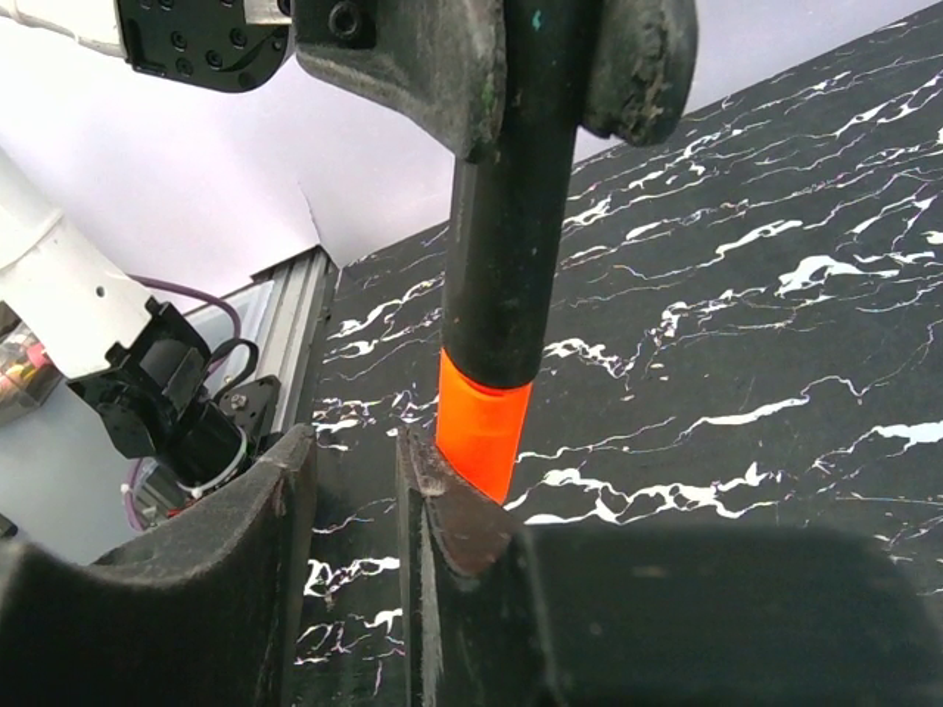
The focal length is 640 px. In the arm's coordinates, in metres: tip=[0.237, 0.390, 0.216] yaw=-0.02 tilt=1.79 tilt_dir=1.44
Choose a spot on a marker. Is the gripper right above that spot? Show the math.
Marker: at (506, 265)
Going straight down, the gripper lands: below the picture
Error right in the picture ≈ 0.049 m
Error up in the picture ≈ -0.028 m (as if seen from straight overhead; perspective puts the point's pixel above the landing spot)
Picture right, in the arm's axes = (cos(yaw), sin(yaw)) = (cos(-0.02), sin(-0.02)) = (1.000, -0.020)
Picture up, in the arm's axes = (-sin(yaw), cos(yaw)) = (0.020, 1.000)
Move = error right × picture right + error up × picture up = 0.049 × (1.000, -0.020) + (-0.028) × (0.020, 1.000) = (0.048, -0.029) m
Goal = tip + move = (0.237, 0.390) + (0.048, -0.029) = (0.285, 0.361) m
Distance to move = √(0.048² + (-0.029)²) = 0.056 m
Lined up (within 0.02 m)? 0.056 ≥ 0.02, so no
